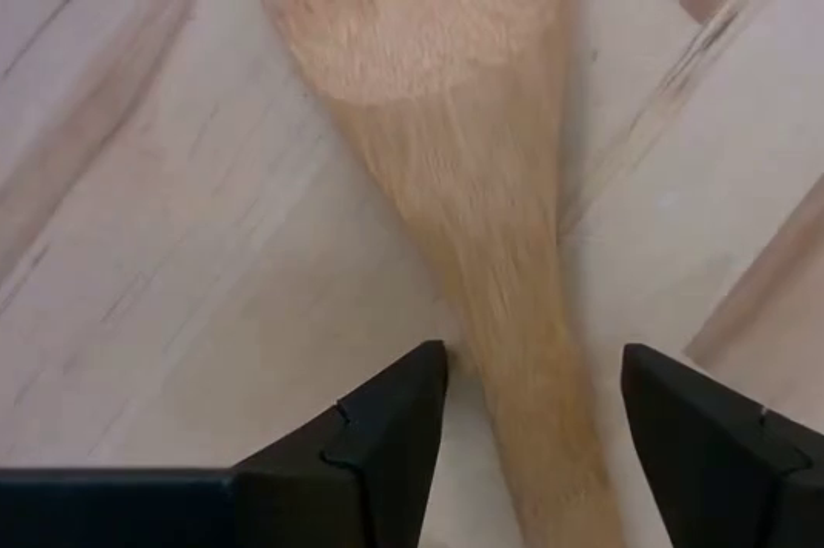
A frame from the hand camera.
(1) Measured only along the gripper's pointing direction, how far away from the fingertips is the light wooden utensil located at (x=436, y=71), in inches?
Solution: 0.4 in.
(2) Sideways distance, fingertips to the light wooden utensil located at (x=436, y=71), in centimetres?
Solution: 2.0 cm to the left.
